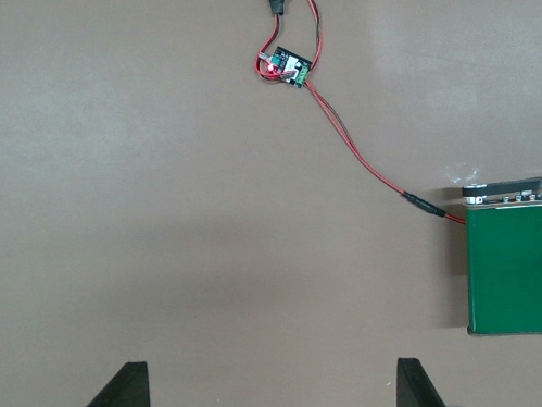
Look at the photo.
Euclidean distance, fingertips → the small circuit board at pixel (288, 63)? No need to be exact. Write numbers in words.
Answer:
Forty-three centimetres.
